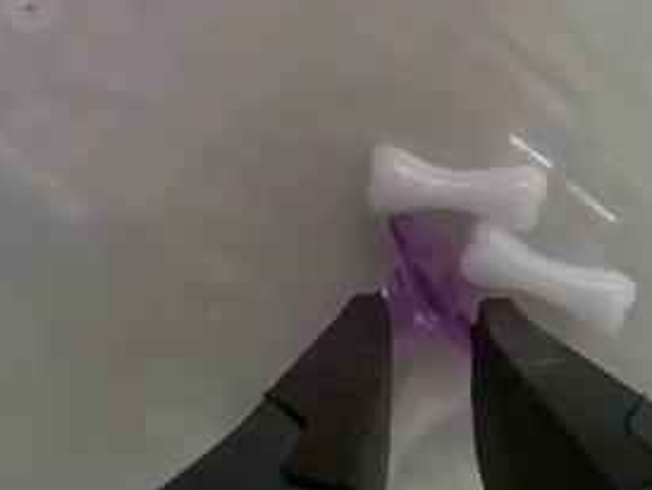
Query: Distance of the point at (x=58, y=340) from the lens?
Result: 0.121 m
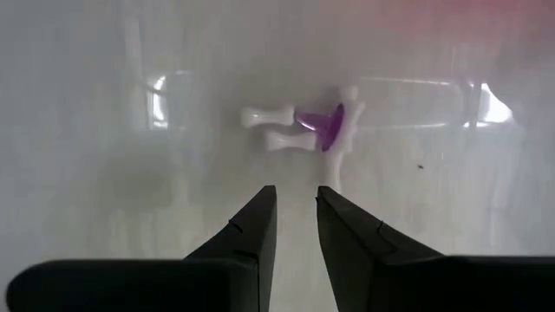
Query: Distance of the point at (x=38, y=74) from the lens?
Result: 0.115 m
